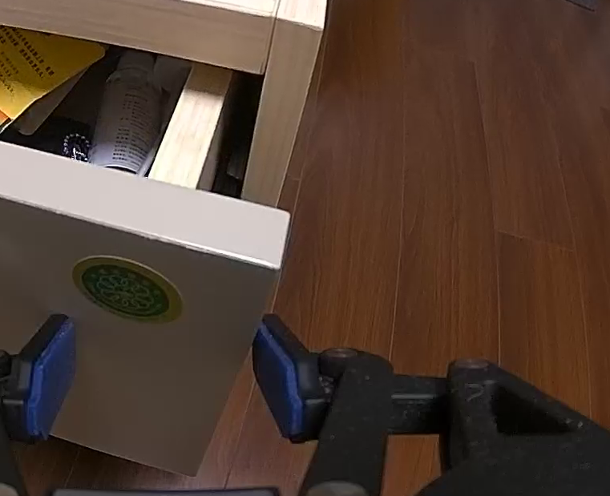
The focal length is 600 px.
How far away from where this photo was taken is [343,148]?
0.879 m

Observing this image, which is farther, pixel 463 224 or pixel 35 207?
pixel 463 224

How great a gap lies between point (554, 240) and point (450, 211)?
17.7cm

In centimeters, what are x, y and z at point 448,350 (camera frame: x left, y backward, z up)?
(-17.9, -71.7, -12.6)

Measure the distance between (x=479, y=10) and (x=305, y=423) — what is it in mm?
1326

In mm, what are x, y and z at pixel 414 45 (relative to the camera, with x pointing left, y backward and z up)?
(-220, -1086, 375)

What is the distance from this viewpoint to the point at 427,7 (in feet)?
3.903

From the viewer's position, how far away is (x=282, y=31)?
179 millimetres

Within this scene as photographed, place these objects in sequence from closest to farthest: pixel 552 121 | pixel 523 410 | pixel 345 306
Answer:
pixel 523 410 → pixel 345 306 → pixel 552 121

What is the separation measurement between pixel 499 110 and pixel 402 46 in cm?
21.7

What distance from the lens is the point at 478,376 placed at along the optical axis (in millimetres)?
91

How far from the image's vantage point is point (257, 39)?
0.182 metres

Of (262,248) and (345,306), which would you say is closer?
(262,248)

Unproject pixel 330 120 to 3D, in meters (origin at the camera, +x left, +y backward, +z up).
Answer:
(-0.042, -0.908, 0.193)

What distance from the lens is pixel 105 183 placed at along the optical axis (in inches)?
4.36

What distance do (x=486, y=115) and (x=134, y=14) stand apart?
36.28 inches

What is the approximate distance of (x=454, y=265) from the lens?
2.611 ft

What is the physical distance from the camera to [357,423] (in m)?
0.080

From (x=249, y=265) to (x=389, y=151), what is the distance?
0.811 m

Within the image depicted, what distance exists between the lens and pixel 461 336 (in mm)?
733

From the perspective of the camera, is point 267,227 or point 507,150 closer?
point 267,227

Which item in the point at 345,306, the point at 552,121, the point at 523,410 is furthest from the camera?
the point at 552,121

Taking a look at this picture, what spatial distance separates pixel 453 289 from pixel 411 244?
83mm
